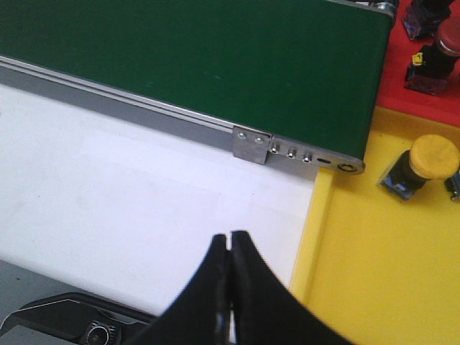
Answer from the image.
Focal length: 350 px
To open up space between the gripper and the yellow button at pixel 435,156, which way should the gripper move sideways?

left

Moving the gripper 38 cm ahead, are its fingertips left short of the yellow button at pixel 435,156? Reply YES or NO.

NO

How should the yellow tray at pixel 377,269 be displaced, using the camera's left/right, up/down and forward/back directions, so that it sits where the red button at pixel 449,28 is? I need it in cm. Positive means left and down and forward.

-6.4, -21.8, -0.3

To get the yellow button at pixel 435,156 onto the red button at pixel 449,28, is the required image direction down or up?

up

